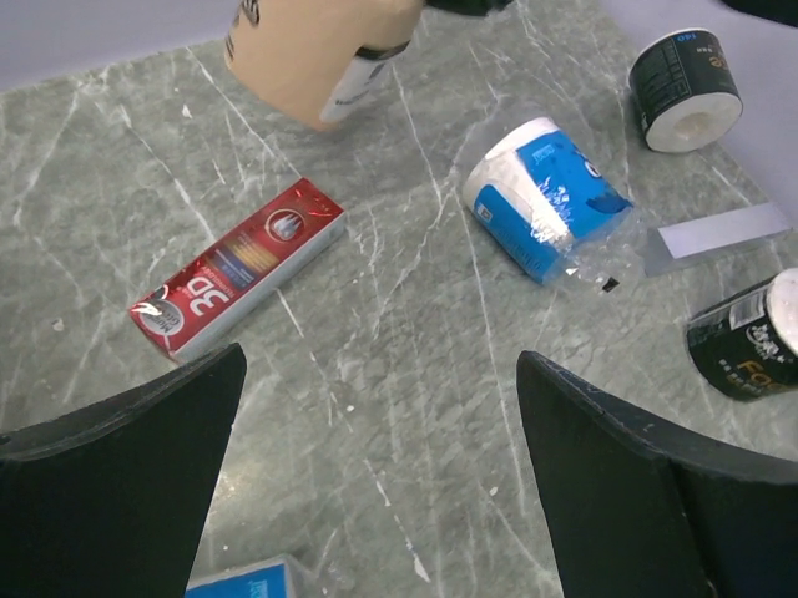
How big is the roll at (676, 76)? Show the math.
True size ≈ 13.8 cm
Edges: (662, 37), (702, 146)
Size in pixels = √((702 - 662)² + (146 - 37)²) = 116 px
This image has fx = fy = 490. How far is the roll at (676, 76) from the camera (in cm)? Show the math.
Distance from the camera = focal length · true size / size in pixels = 490 · 13.8 / 116 = 58.3 cm
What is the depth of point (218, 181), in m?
0.49
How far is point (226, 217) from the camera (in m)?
0.47
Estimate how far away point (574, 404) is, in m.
0.10
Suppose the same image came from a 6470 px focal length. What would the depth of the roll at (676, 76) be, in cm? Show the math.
Distance from the camera = focal length · true size / size in pixels = 6470 · 13.8 / 116 = 769.7 cm
